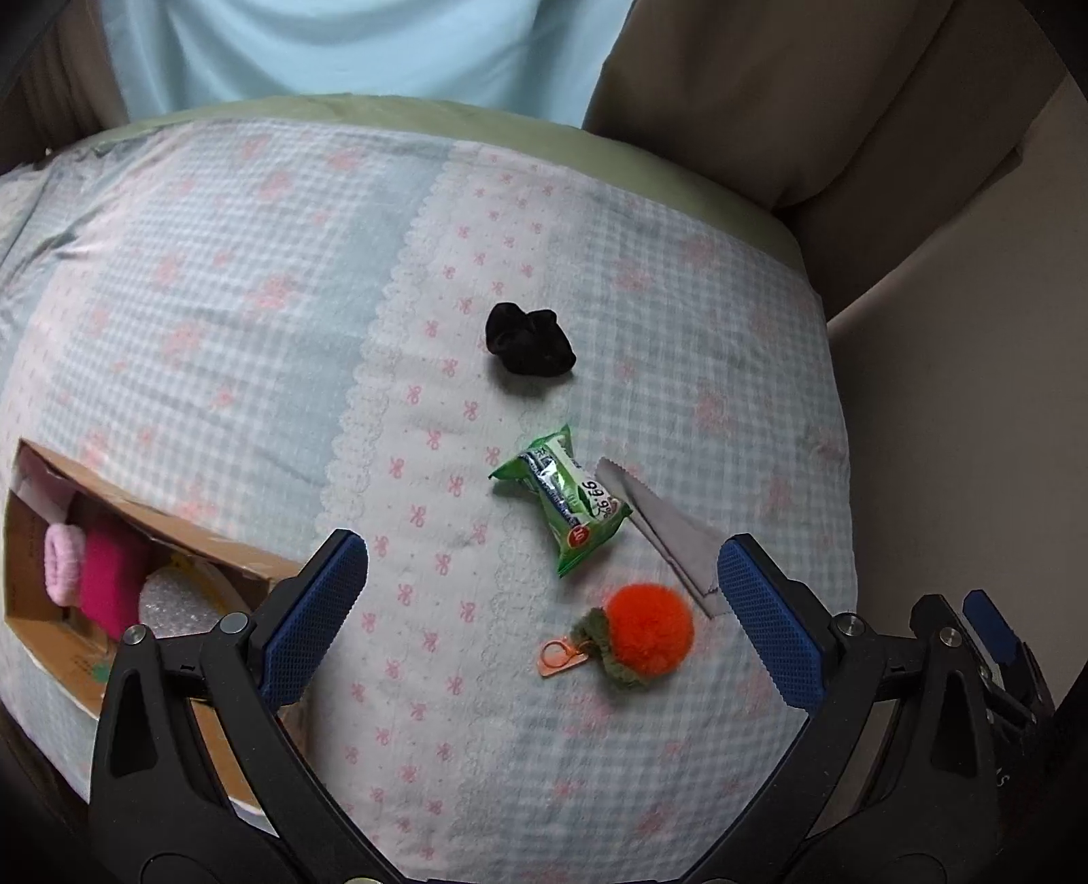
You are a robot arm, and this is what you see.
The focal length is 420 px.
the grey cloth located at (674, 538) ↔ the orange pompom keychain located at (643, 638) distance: 4 inches
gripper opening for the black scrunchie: 3 inches
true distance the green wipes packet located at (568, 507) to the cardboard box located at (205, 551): 9 inches
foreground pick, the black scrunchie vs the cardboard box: the cardboard box
